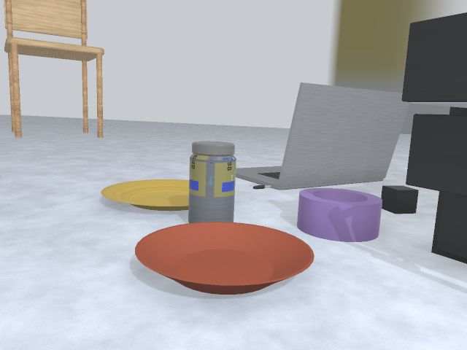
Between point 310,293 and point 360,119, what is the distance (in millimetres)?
596

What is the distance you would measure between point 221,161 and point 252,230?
0.098m

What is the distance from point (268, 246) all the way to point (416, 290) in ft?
0.491

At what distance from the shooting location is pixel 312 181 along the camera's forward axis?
0.842 m

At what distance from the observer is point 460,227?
0.416 metres

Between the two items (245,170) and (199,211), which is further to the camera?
(245,170)

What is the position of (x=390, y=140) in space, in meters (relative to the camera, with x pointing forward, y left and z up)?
(0.930, -0.382, 0.085)

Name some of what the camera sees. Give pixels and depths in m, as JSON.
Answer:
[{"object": "jar", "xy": [211, 182], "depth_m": 0.488}, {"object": "block", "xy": [399, 199], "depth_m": 0.634}]

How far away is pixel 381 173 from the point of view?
96.5 cm

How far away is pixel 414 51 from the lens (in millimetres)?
348

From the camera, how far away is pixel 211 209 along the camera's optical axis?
1.619ft

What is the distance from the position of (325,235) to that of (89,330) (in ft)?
1.028

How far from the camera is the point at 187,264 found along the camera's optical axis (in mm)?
381

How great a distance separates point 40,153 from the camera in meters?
1.247

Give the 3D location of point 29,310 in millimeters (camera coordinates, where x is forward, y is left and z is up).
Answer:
(289, 155, -104)

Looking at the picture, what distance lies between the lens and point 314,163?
0.823 meters

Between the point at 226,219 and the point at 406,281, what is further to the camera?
the point at 226,219

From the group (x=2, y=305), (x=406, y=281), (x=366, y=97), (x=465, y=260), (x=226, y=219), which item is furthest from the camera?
(x=366, y=97)
